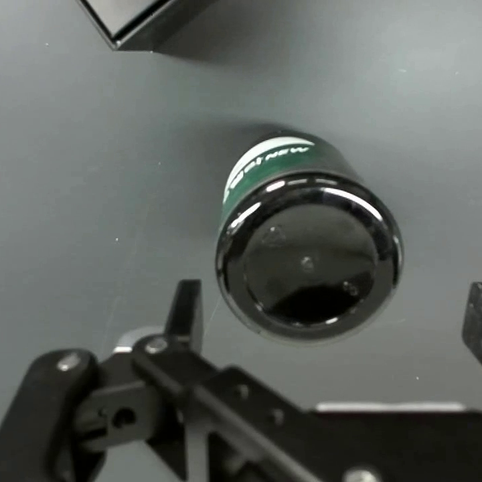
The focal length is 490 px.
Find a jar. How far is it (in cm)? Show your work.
Pixel: (309, 257)
Edges: (229, 304), (364, 186)
Size in the image = sqrt((364 - 229)^2 + (304 - 186)^2) = 179 px
Actual size: about 6.1 cm
Distance from the camera = focal length * actual size / size in the image = 490 * 6.1 / 179 = 16.7 cm
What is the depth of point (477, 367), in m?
0.314
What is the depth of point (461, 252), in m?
0.285
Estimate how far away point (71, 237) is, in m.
0.287
